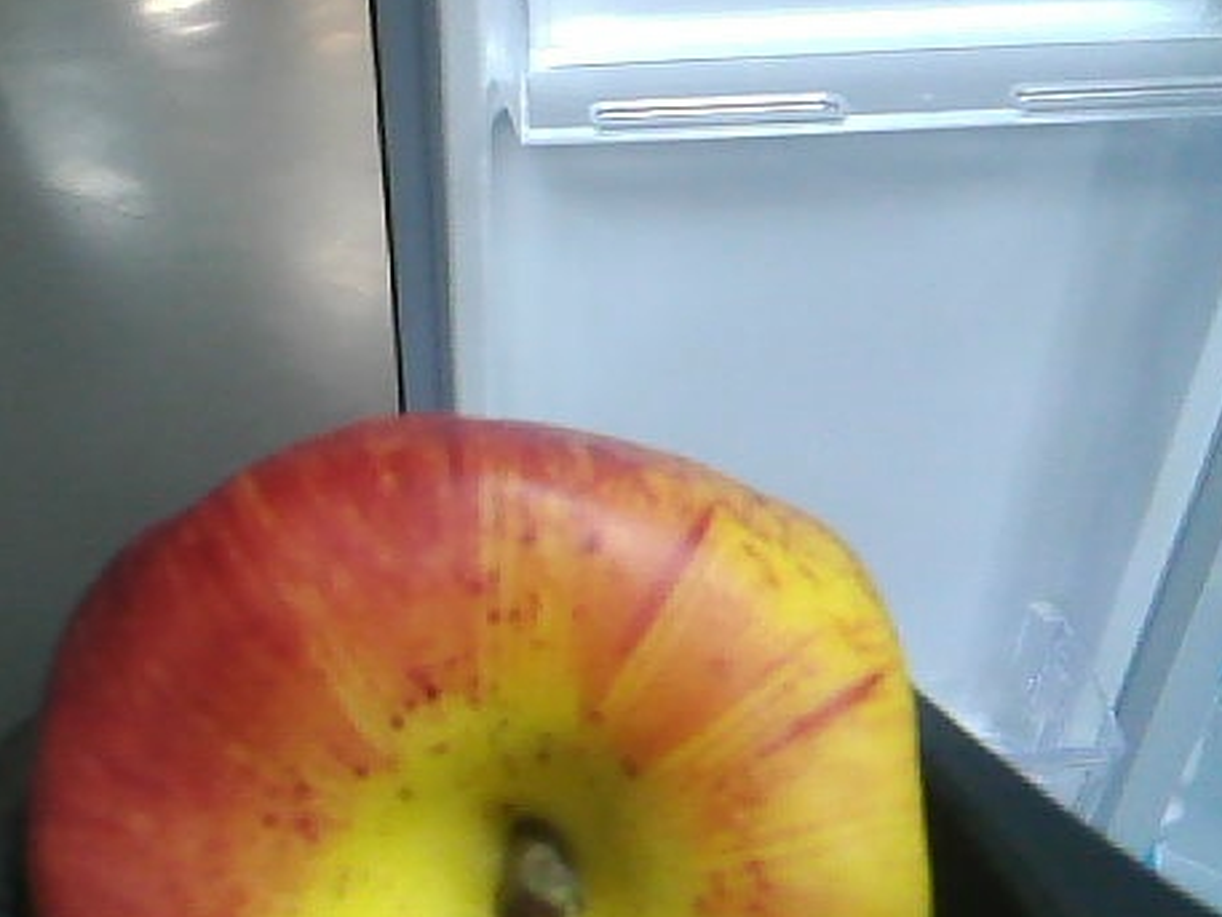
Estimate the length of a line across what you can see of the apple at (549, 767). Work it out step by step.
Real size ≈ 5.9 cm
Edge pixels: (38, 767), (918, 767)
Size in pixels = 918 - 38 = 880 px
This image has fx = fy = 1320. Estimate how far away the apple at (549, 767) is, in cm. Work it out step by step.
Distance = focal length × real size / size in pixels = 1320 × 5.9 / 880 = 8.9 cm
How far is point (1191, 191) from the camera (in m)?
0.52
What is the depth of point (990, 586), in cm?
64.8
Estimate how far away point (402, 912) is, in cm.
8.6
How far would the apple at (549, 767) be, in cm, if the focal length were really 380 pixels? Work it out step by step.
Distance = focal length × real size / size in pixels = 380 × 5.9 / 880 = 2.5 cm
